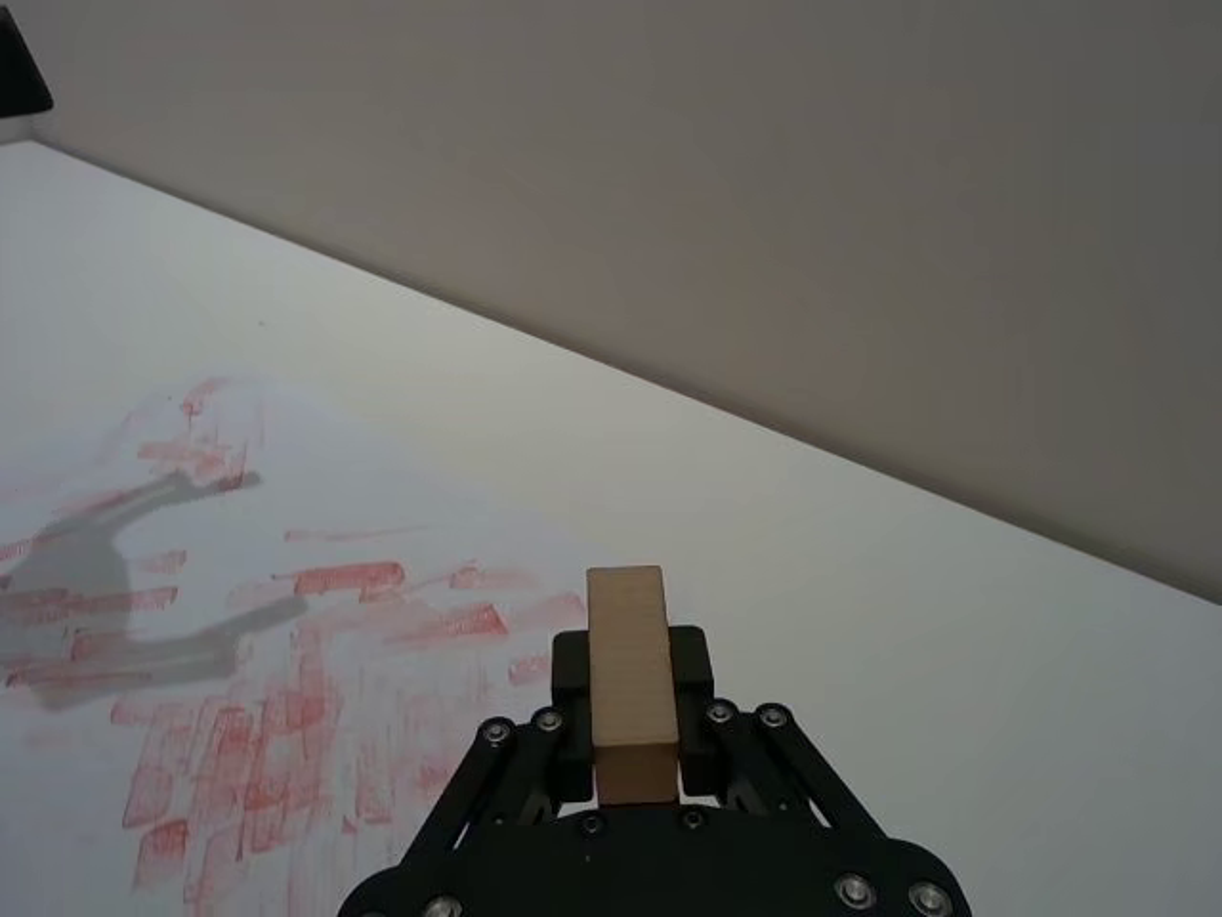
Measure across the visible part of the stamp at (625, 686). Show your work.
True size ≈ 1.7 cm
Edge pixels: (588, 688), (676, 684)
Size in pixels = √((676 - 588)² + (688 - 684)²) = 88 px
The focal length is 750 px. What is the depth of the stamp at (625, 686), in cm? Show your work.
Distance from the camera = focal length · true size / size in pixels = 750 · 1.7 / 88 = 14.5 cm
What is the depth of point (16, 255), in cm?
48.5
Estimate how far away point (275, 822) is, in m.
0.224
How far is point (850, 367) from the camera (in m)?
0.372
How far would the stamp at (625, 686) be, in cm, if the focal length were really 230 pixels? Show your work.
Distance from the camera = focal length · true size / size in pixels = 230 · 1.7 / 88 = 4.4 cm
